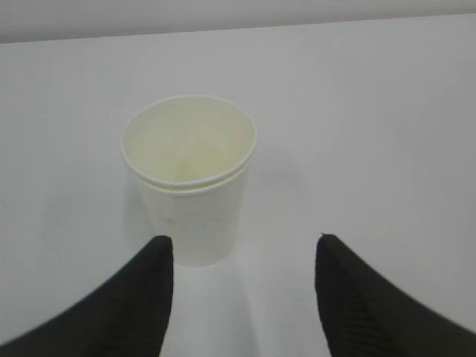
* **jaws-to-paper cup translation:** 3.4cm to the left, 0.2cm up, 12.0cm forward.
